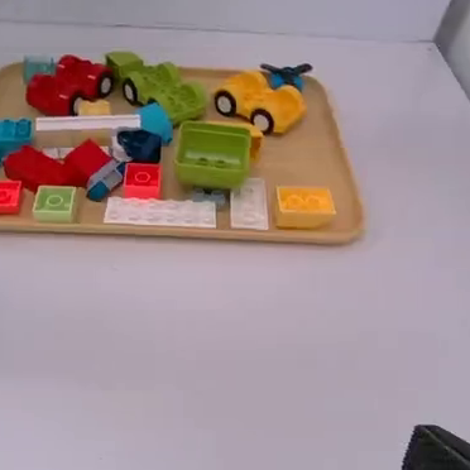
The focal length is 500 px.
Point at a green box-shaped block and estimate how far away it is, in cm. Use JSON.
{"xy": [53, 206], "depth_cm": 41.2}
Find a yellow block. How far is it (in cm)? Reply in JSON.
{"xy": [303, 206], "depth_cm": 43.3}
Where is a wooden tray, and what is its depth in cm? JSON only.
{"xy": [308, 156], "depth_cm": 50.8}
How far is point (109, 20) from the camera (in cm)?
67.3
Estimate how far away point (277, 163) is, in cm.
49.8
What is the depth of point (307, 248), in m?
0.431
